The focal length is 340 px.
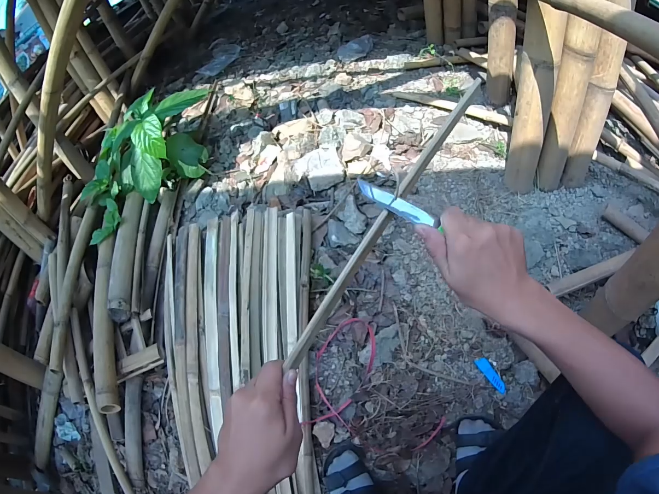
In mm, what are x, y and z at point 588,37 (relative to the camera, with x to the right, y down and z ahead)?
(490, -446, 426)

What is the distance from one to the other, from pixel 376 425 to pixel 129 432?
0.700 metres

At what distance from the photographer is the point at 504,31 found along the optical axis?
2.717 ft

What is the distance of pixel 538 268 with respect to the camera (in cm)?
71.7

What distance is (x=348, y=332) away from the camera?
79.0cm

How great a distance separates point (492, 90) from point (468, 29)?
19.36 inches

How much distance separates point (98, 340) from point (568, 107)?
1317 mm

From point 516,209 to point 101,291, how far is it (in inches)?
47.99

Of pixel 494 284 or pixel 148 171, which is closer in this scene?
pixel 494 284

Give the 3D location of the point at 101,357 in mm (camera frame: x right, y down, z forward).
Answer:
(-621, 272, 708)

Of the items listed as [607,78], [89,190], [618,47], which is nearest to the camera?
[618,47]

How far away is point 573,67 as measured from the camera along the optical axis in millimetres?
497

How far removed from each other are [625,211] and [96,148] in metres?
2.293

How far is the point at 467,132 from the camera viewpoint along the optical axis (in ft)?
3.332

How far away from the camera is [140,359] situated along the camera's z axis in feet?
2.489

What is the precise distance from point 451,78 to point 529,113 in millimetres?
679

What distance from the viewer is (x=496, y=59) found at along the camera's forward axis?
935mm

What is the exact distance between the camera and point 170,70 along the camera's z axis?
1.830 metres

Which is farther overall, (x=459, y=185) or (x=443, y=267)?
(x=459, y=185)

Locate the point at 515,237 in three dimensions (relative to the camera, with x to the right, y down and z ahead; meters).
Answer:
(0.182, -0.012, 0.295)

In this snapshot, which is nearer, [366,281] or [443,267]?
[443,267]

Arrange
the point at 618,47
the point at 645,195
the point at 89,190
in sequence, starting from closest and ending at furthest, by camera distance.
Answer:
1. the point at 618,47
2. the point at 645,195
3. the point at 89,190

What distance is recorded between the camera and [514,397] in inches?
23.37
